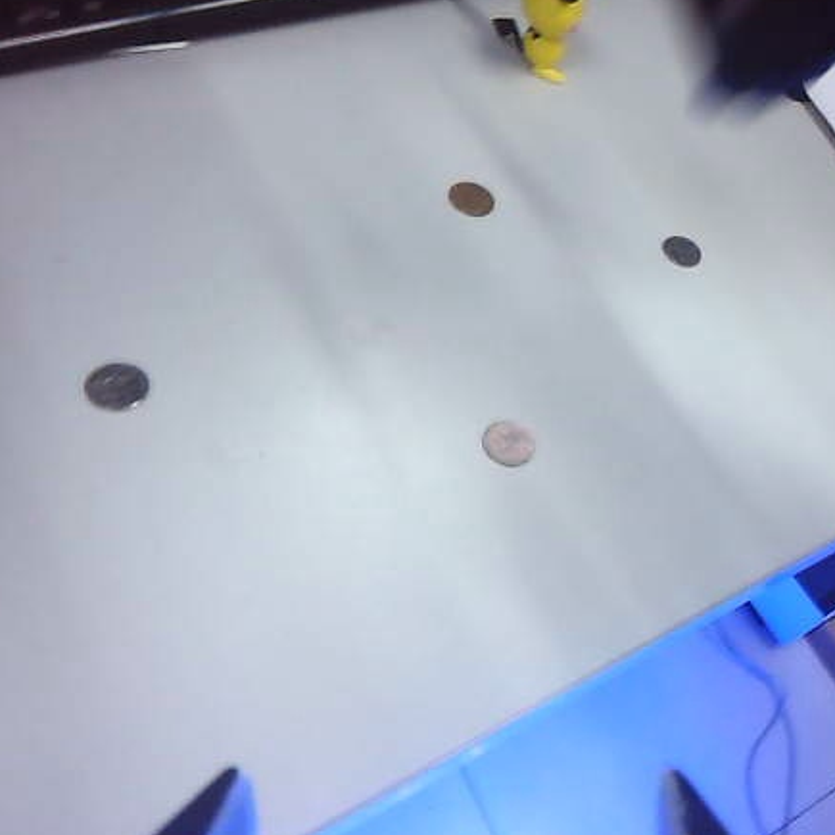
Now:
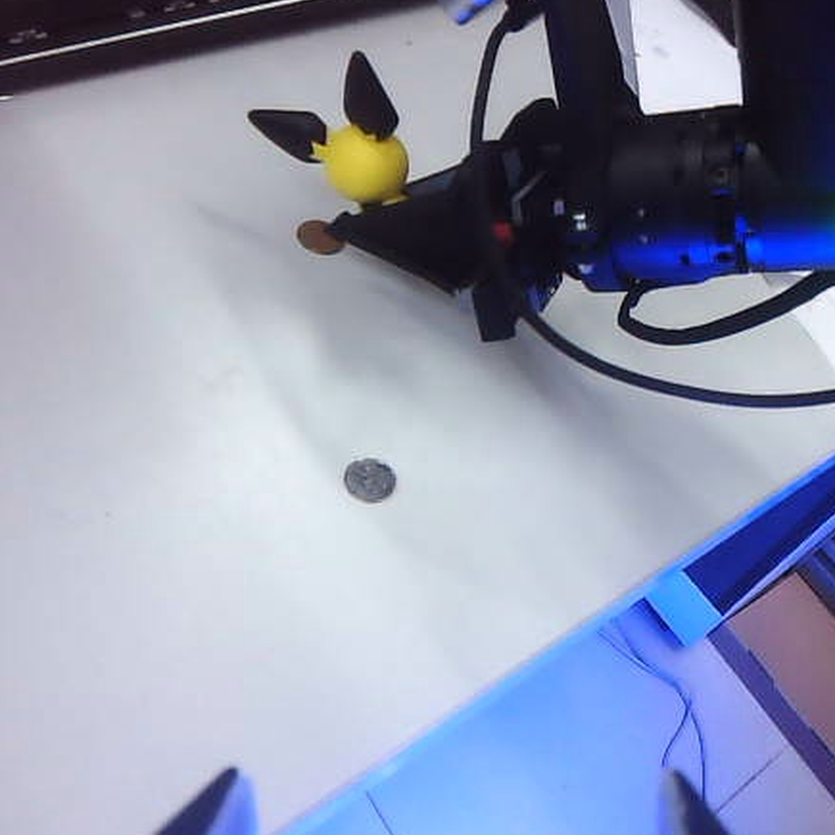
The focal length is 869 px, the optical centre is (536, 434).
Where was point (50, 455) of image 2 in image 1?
[211, 394]
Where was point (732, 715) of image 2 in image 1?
[824, 718]
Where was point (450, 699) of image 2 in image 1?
[576, 669]
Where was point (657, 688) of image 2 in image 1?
[749, 684]
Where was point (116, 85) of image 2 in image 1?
[283, 39]
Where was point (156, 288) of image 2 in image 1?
[314, 240]
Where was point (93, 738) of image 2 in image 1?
[239, 668]
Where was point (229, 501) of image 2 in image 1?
[373, 453]
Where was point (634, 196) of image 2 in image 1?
moved
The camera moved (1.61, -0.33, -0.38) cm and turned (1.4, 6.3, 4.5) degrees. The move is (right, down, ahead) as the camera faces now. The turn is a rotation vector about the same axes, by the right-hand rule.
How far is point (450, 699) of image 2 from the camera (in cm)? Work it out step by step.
In image 1: (576, 669)
Lens distortion: small
Without the rotation = (576, 669) rotated by (-1.4, -6.3, -4.5) degrees = (500, 692)
Shift in x = 500 - 450 = 50 px
Pixels from centre = 500 - 536 = -36 px
Depth = (focal length · move right - pixels from centre · move ahead) / shift = (869 · 1.61 - (-36) · (-0.38)) / 50 = (1399.09 - 13.68) / 50 = 1385.41 / 50 = 27.7 cm
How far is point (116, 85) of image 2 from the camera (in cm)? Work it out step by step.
In image 1: (283, 39)
Lens distortion: small
Without the rotation = (283, 39) rotated by (-1.4, -6.3, -4.5) degrees = (148, 74)
Shift in x = 148 - 116 = 32 px
Pixels from centre = 148 - 536 = -388 px
Depth = (focal length · move right - pixels from centre · move ahead) / shift = (869 · 1.61 - (-388) · (-0.38)) / 32 = (1399.09 - 147.44) / 32 = 1251.65 / 32 = 39.1 cm
